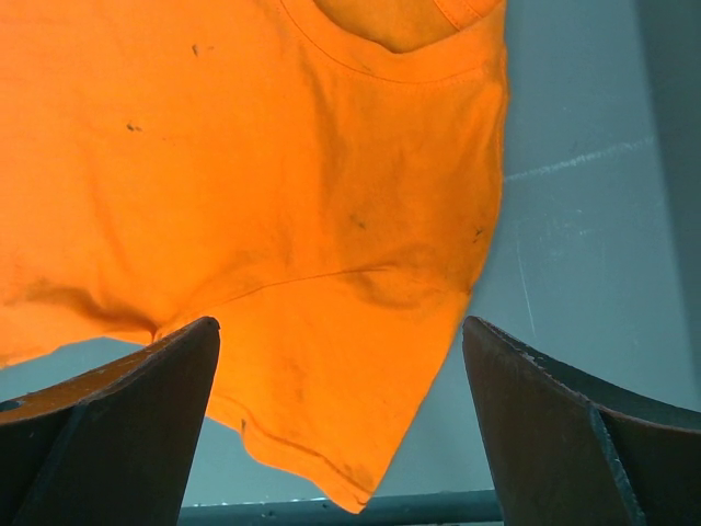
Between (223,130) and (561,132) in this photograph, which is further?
(223,130)

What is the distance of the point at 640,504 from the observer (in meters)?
0.063

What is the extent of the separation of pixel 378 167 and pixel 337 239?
0.152 ft

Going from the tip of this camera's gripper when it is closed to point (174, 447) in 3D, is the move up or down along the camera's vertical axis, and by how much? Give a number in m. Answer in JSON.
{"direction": "down", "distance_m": 0.027}

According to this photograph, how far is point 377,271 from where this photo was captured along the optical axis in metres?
0.242

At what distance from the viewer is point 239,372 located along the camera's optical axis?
0.931ft

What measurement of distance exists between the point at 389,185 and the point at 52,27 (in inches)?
9.13

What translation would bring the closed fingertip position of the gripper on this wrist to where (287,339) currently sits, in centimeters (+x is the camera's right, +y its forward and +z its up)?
(-3.6, 12.0, -2.5)

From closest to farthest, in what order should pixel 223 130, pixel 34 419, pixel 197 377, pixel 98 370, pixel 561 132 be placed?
pixel 34 419
pixel 98 370
pixel 197 377
pixel 561 132
pixel 223 130

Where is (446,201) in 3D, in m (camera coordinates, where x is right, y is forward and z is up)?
(0.050, 0.222, 0.034)

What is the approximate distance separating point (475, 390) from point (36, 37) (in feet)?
1.068

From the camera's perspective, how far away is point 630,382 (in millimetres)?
226

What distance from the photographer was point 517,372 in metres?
0.102

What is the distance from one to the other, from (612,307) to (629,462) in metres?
0.183

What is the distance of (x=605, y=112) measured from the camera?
0.200 m

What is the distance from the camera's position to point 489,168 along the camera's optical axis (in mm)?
211

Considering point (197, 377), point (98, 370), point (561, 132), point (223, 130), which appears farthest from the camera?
point (223, 130)

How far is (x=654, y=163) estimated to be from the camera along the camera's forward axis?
0.200 metres

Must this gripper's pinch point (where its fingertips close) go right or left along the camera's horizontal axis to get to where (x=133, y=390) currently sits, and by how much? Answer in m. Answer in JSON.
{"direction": "left", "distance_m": 0.041}

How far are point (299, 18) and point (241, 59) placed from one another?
40 mm

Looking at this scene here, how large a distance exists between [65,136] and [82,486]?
0.278 meters

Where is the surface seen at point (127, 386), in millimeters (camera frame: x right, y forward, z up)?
(-45, 87, -24)

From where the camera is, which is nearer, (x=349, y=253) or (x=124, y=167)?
(x=349, y=253)

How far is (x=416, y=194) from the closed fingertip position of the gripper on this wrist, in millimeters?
104

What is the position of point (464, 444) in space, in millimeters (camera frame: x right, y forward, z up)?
(70, 259, -108)

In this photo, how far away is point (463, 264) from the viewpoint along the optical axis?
0.227 m
